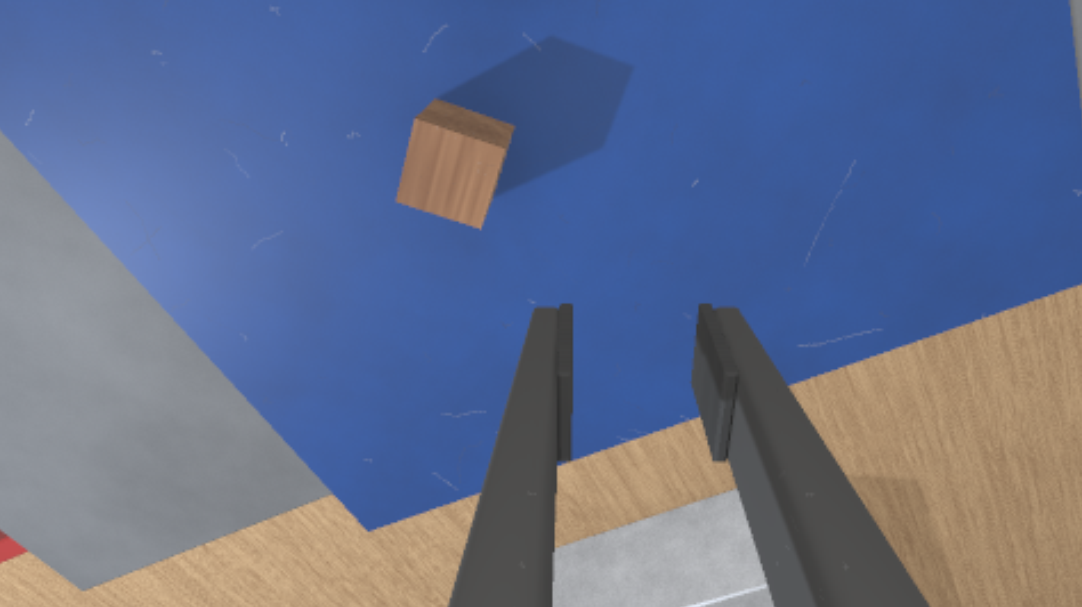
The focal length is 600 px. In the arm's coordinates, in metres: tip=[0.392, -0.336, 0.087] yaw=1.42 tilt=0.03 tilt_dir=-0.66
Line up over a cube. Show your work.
Cube: pixel (453, 163)
Where the gripper would land: (608, 140)
Offset right in the image ≈ -0.052 m
Offset up in the image ≈ 0.001 m
Image right, in the arm's axes = (cos(yaw), sin(yaw)) = (cos(1.42), sin(1.42)) = (0.150, 0.989)
Image up, in the arm's axes = (-sin(yaw), cos(yaw)) = (-0.989, 0.150)
Move = offset right * image right + offset up * image up = -0.052 * (0.150, 0.989) + 0.001 * (-0.989, 0.150) = (-0.009, -0.051) m
Goal = tip + move = (0.392, -0.336) + (-0.009, -0.051) = (0.383, -0.387) m
Distance to move = sqrt((-0.009)^2 + (-0.051)^2) = 0.052 m
Lined up before moving (within 0.02 m)? 0.052 >= 0.02, so no
